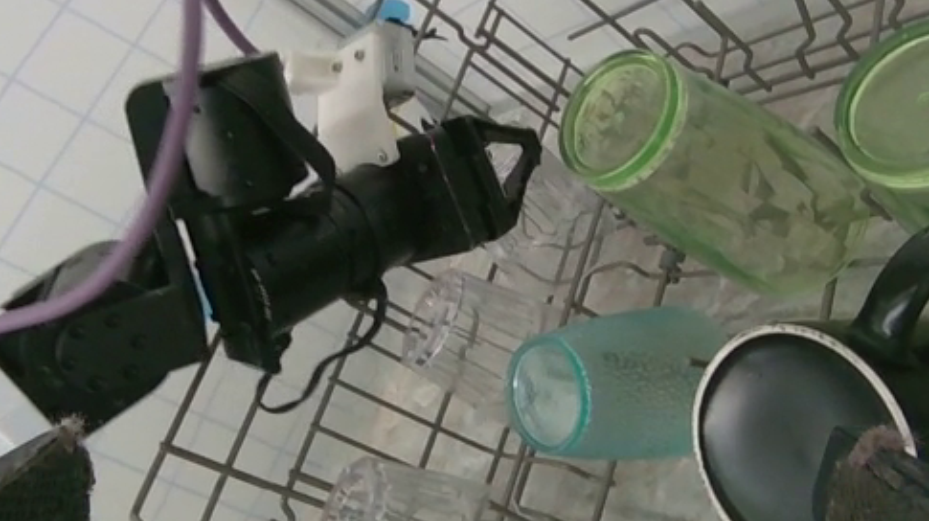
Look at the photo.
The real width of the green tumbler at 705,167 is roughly seven centimetres.
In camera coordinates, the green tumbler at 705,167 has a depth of thirty-one centimetres.
